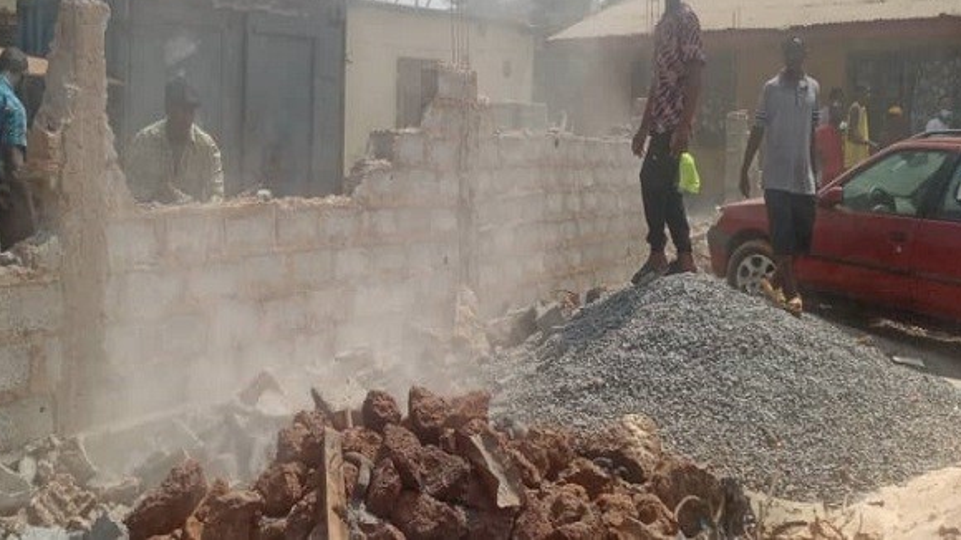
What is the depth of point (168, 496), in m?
3.980
